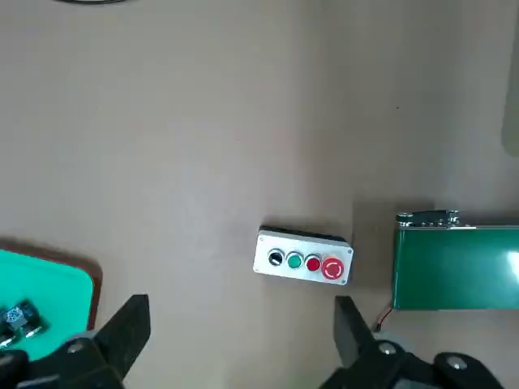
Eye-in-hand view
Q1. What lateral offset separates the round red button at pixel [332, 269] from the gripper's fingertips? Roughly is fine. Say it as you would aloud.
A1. one hundred twenty-five millimetres right

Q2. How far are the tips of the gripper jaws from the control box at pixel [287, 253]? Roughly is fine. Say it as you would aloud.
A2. four hundred six millimetres

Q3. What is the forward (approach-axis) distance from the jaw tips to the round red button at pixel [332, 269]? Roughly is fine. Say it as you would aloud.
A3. three hundred seventy-two millimetres

